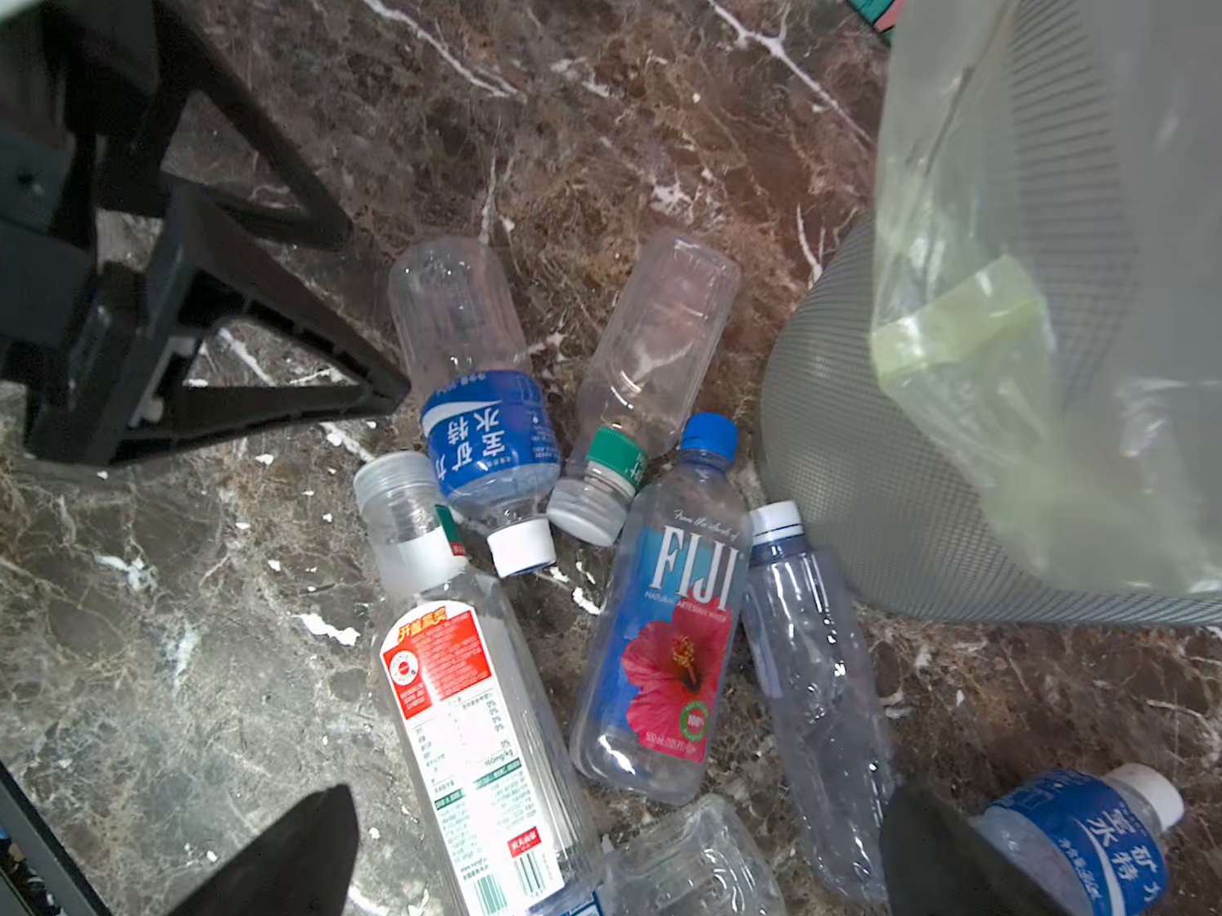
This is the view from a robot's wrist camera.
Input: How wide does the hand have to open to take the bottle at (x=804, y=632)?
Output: Roughly 5.2 centimetres.
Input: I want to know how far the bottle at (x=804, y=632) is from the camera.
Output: Roughly 27.4 centimetres.
